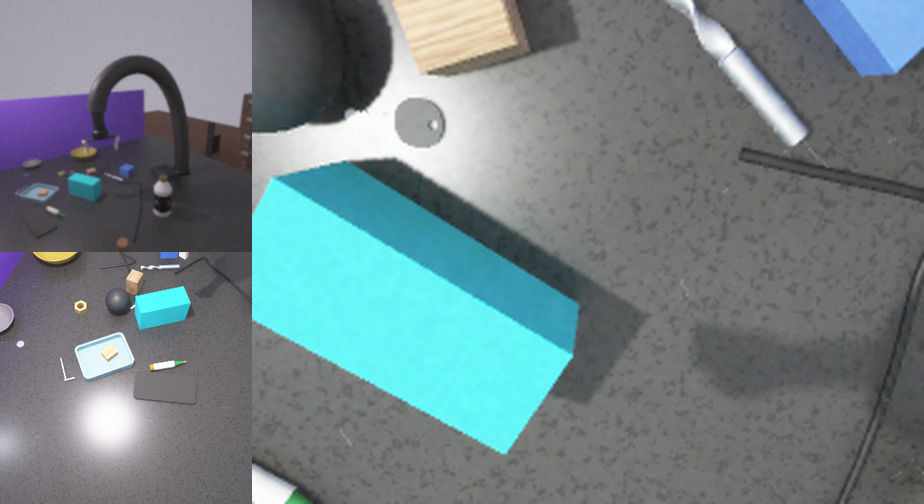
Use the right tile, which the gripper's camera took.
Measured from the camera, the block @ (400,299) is 11 inches away.
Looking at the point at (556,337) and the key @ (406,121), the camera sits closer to the point at (556,337).
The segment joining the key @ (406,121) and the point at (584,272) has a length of 4 inches.
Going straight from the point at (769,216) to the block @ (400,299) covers 7 inches.
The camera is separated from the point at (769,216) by 13 inches.
